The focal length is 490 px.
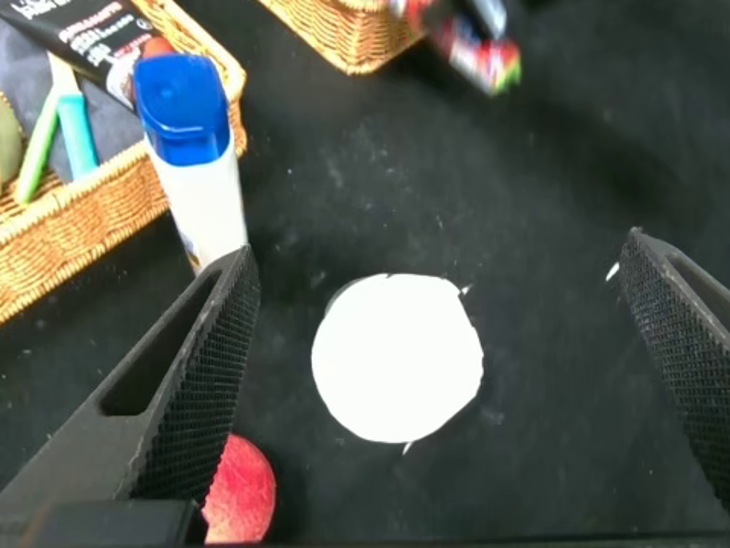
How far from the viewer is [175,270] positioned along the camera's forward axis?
332 mm

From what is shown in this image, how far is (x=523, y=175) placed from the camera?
0.409 metres

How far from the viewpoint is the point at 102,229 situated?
312 mm

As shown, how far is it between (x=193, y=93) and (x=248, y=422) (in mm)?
190

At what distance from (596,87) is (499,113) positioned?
12.1cm

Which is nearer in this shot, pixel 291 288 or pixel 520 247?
pixel 291 288

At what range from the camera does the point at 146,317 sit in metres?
0.316

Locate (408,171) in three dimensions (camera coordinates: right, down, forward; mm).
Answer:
(36, -82, 393)

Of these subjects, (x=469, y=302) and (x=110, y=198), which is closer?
(x=110, y=198)

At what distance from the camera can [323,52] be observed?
0.428 m

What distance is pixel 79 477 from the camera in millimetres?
69

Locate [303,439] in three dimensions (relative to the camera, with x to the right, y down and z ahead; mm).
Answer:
(-36, 99, 298)

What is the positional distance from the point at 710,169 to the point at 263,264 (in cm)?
42.6

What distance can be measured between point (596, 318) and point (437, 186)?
0.160m

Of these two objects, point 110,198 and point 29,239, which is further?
point 110,198

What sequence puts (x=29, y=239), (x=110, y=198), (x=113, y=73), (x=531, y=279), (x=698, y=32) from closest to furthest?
(x=29, y=239), (x=110, y=198), (x=113, y=73), (x=531, y=279), (x=698, y=32)

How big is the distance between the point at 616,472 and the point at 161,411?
1.079ft

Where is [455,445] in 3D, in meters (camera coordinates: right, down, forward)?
(0.058, 0.108, 0.308)

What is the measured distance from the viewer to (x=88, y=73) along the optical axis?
0.324 meters

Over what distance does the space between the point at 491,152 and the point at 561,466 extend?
0.252 metres

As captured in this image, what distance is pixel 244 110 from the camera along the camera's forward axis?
39.5 cm

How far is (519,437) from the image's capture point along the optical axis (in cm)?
31.6

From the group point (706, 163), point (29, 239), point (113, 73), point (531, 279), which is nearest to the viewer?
point (29, 239)
